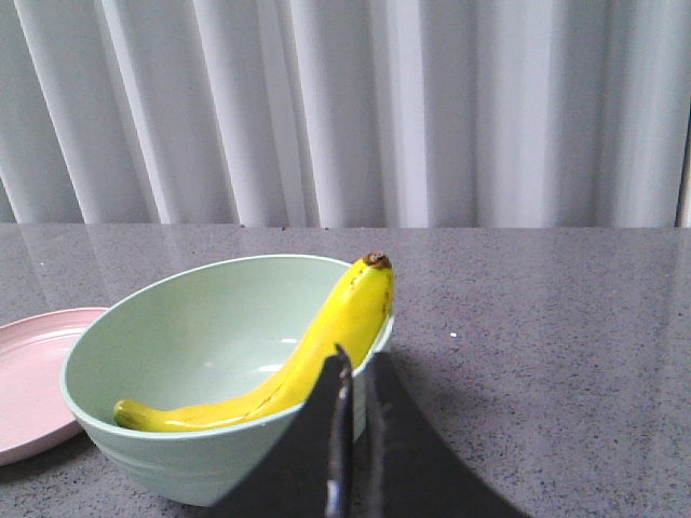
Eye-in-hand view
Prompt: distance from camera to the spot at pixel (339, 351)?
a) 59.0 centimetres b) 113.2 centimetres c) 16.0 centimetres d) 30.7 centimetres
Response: d

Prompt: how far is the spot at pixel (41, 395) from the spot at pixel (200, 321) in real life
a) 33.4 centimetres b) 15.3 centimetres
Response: b

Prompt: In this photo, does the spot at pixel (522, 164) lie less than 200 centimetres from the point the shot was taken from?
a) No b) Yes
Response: b

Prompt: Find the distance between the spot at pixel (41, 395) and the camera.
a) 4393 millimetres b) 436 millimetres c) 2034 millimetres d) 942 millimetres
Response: b

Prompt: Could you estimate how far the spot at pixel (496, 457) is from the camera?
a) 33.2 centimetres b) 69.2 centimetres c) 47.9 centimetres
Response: a

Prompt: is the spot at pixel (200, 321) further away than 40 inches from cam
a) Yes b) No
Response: b

